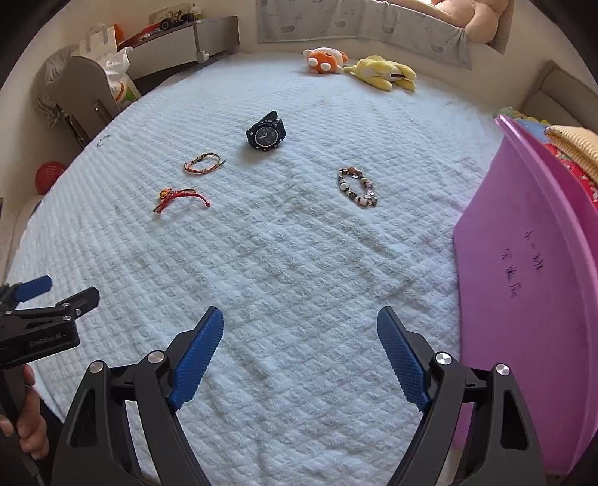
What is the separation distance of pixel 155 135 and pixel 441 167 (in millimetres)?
630

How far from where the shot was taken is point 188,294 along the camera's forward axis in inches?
8.98

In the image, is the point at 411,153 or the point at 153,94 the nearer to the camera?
the point at 411,153

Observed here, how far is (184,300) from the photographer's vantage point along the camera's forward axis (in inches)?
8.83

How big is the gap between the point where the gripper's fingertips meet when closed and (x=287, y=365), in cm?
9.6

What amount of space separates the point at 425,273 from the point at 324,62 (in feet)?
2.557

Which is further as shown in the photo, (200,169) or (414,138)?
(414,138)

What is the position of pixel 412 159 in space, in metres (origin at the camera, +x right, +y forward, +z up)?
(0.210, 0.368, 0.180)

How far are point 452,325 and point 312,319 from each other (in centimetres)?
16.5

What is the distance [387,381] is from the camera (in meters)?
0.189

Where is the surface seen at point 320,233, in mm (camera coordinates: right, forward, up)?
(24, 274, 26)

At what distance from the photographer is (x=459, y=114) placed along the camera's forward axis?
22.61 inches

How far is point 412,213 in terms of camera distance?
29.9 centimetres

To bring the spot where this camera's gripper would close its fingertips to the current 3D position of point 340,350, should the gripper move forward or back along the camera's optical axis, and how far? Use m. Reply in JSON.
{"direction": "forward", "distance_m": 0.076}

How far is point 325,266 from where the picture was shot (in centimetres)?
25.1

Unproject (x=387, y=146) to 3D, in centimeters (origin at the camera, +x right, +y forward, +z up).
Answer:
(16.7, 38.4, 21.0)

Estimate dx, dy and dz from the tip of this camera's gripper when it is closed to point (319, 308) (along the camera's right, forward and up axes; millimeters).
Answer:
(18, 98, -17)

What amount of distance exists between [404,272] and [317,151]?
0.785ft

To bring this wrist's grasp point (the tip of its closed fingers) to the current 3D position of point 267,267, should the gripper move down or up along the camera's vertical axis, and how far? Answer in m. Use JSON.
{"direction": "up", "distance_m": 0.023}

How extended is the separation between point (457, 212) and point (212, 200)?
37.9 cm

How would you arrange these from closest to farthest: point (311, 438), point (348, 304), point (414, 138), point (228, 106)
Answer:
point (311, 438), point (348, 304), point (414, 138), point (228, 106)

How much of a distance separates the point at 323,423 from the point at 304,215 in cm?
23.5

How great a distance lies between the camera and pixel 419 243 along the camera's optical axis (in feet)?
0.891

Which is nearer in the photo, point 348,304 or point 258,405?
point 258,405

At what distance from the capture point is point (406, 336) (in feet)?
0.284

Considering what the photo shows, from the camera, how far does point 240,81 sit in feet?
1.884

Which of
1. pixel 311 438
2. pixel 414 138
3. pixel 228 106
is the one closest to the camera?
pixel 311 438
